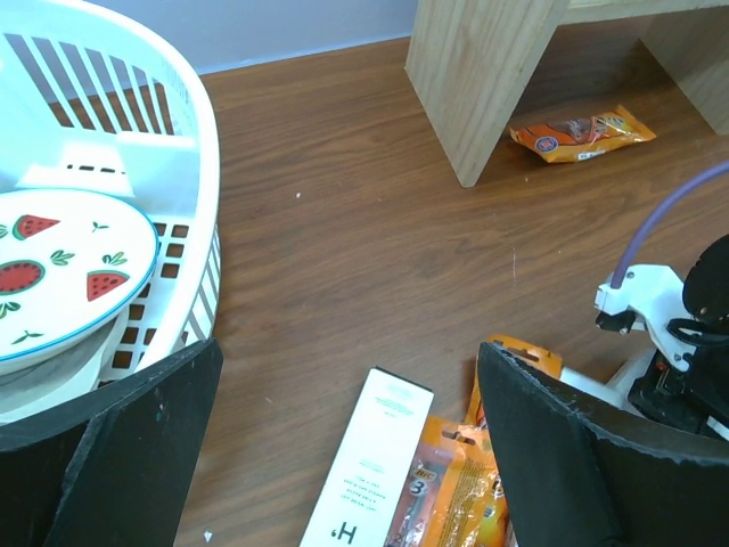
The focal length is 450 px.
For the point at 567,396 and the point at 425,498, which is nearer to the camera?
the point at 567,396

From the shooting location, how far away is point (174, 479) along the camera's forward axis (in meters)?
0.11

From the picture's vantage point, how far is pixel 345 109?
0.54 metres

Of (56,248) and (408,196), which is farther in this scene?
(408,196)

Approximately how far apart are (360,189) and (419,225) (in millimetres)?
77

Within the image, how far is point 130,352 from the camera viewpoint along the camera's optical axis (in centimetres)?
38.3

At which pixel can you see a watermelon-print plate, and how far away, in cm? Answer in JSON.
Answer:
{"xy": [57, 274], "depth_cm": 34.8}

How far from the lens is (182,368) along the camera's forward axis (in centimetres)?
11.8

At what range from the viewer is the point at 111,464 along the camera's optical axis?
0.278 feet

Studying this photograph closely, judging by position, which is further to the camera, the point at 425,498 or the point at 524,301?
the point at 524,301

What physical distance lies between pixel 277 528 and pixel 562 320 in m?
0.33

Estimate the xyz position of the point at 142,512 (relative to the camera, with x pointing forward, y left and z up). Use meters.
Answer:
(0.097, 0.051, -0.052)

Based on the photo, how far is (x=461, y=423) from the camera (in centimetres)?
36.7

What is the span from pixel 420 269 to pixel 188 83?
0.27 metres

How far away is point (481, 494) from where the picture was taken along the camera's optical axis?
1.119ft

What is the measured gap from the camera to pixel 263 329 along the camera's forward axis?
1.350ft

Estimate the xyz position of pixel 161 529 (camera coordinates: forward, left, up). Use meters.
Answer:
(0.106, 0.051, -0.061)

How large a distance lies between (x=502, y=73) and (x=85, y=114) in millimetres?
450
